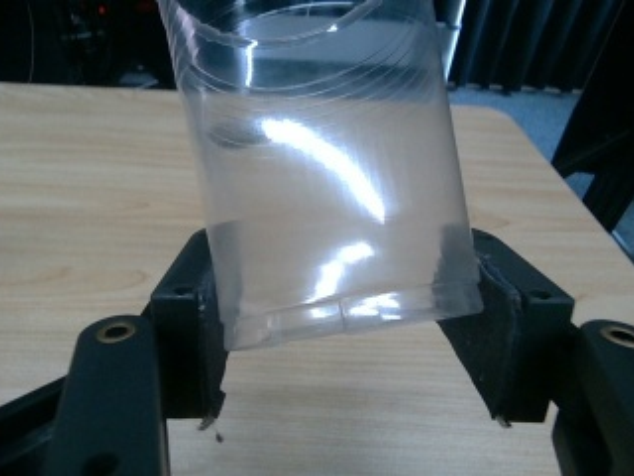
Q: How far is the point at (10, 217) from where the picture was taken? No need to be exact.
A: 25 cm
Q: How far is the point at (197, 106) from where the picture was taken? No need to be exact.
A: 8 cm
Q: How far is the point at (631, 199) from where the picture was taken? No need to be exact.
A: 120 cm
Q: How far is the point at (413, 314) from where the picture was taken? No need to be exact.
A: 7 cm
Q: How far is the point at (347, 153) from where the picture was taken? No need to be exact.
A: 8 cm
